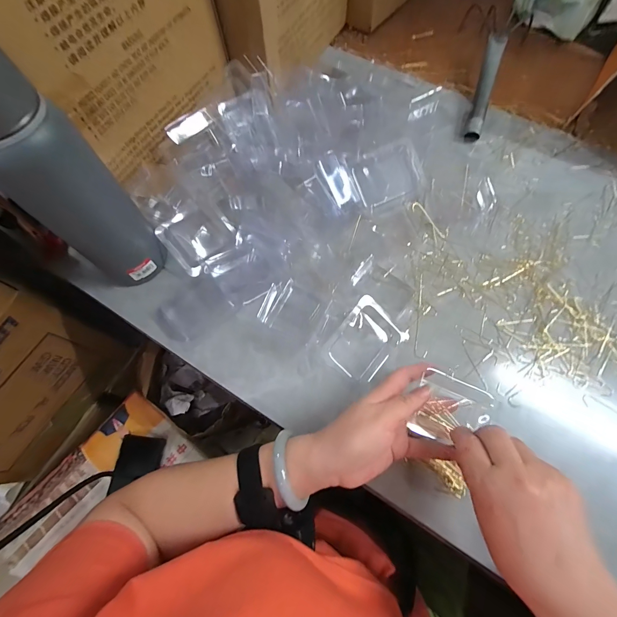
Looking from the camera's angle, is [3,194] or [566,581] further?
[3,194]

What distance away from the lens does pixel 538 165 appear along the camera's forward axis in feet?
1.66

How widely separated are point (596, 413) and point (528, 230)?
246 mm

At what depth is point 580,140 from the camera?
523mm

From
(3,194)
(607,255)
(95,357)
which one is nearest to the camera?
(3,194)

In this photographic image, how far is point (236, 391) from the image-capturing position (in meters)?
0.39

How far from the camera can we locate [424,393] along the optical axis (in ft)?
1.00

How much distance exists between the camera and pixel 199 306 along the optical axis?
0.42m

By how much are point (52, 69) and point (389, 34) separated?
0.62 m

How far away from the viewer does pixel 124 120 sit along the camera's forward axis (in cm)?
40.2

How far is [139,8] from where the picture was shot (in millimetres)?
358

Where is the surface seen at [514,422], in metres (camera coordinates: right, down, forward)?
(0.228, 0.126, 0.365)

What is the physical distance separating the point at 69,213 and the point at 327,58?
51.8 centimetres

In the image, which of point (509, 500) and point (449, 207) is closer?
point (509, 500)

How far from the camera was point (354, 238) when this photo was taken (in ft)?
1.47

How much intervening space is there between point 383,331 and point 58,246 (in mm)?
461

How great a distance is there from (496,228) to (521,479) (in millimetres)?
347

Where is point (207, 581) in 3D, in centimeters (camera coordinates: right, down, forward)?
(-7.0, 18.8, 22.6)

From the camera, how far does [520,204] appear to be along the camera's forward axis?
477 mm

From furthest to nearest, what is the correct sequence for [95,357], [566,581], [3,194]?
[95,357]
[3,194]
[566,581]

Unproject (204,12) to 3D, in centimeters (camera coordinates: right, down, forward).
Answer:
(-13.5, -38.4, 42.6)

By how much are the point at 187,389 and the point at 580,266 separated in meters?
0.71
